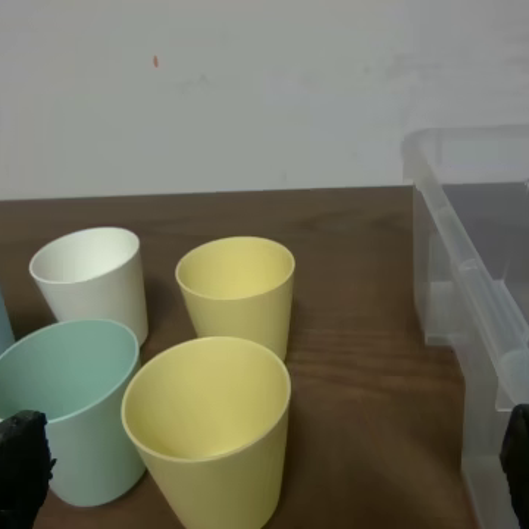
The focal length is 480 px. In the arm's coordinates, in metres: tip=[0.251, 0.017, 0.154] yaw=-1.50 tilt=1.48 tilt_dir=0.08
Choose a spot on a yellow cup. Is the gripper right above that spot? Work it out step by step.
Yellow cup: pixel (209, 426)
Going straight down, the gripper lands: below the image
Error right in the image ≈ -0.039 m
Error up in the image ≈ 0.114 m
Image right, in the arm's axes = (cos(yaw), sin(yaw)) = (cos(-1.50), sin(-1.50)) = (0.071, -0.997)
Image up, in the arm's axes = (-sin(yaw), cos(yaw)) = (0.997, 0.071)
Move = error right · image right + error up · image up = -0.039 · (0.071, -0.997) + 0.114 · (0.997, 0.071) = (0.111, 0.047) m
New position = tip + move = (0.251, 0.017) + (0.111, 0.047) = (0.362, 0.064) m
Length of the move = √(0.111² + 0.047²) = 0.121 m
Lined up (within 0.02 m)? 0.121 ≥ 0.02, so no
